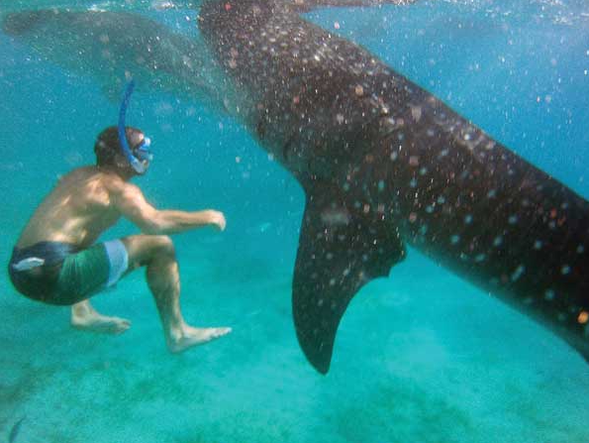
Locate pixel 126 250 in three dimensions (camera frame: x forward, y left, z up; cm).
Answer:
(509, 184, -32)

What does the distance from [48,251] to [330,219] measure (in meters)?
2.93

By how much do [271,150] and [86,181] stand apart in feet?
6.47

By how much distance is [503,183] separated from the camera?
9.94ft

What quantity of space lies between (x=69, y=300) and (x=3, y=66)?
5082 centimetres

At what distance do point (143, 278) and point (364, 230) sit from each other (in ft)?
29.9

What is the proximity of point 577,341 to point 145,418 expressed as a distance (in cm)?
556

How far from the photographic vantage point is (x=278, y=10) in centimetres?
748

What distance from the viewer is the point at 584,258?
2681 mm

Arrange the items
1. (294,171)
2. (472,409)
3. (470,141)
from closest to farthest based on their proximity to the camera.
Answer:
(470,141) < (294,171) < (472,409)

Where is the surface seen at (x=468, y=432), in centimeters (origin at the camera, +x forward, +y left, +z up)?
(597, -234, -283)

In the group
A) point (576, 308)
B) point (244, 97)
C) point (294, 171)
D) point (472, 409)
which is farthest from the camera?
point (472, 409)

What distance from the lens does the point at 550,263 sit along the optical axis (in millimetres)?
2822

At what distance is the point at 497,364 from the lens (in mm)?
7812

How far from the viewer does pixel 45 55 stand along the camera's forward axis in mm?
22479

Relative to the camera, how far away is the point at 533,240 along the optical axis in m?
2.86

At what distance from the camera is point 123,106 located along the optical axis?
4190 mm

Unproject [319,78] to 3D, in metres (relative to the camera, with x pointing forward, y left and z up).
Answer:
(4.39, -0.24, 1.36)

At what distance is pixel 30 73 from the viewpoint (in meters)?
55.5

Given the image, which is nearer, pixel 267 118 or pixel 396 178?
pixel 396 178

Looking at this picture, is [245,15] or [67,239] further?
[245,15]

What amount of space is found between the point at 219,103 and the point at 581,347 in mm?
5783

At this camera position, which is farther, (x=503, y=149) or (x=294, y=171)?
(x=294, y=171)
